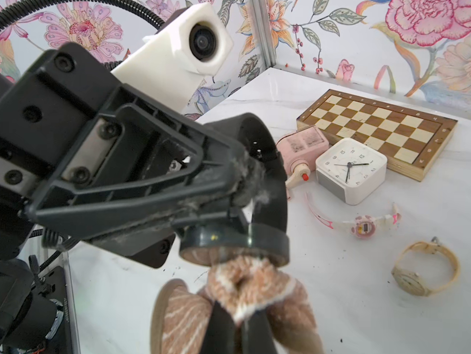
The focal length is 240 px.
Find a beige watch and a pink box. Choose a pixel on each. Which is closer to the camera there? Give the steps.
Beige watch: at (423, 270), depth ≈ 29.9 cm
Pink box: at (302, 145), depth ≈ 43.3 cm
Comparison: 29.9 < 43.3
Closer: beige watch
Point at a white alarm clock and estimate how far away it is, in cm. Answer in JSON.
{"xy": [350, 169], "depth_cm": 39.2}
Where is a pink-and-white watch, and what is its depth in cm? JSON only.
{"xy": [361, 225], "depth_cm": 33.8}
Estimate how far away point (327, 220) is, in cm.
38.0
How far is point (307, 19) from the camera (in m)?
0.652
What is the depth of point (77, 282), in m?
0.442
